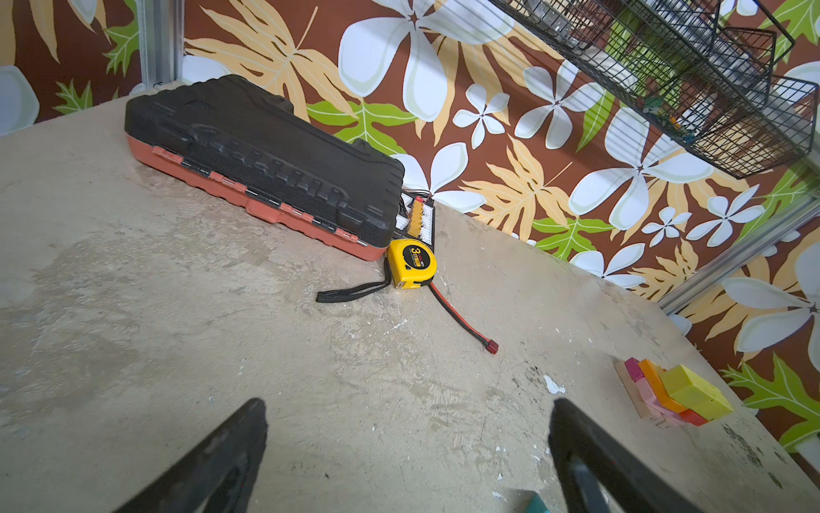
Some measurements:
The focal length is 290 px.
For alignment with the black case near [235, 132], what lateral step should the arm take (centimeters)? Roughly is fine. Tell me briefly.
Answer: Estimate: 17 cm to the left.
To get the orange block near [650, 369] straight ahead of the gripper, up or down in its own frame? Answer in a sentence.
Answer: Shift down.
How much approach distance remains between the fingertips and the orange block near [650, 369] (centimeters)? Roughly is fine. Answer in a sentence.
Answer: I'd say 21 cm.
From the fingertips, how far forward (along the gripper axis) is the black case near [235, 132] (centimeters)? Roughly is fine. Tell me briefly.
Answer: 25 cm along the approach axis.
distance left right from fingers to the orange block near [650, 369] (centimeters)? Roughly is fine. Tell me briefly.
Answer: Estimate: 33 cm to the right.
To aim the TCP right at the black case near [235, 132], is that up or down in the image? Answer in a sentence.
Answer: The answer is up.
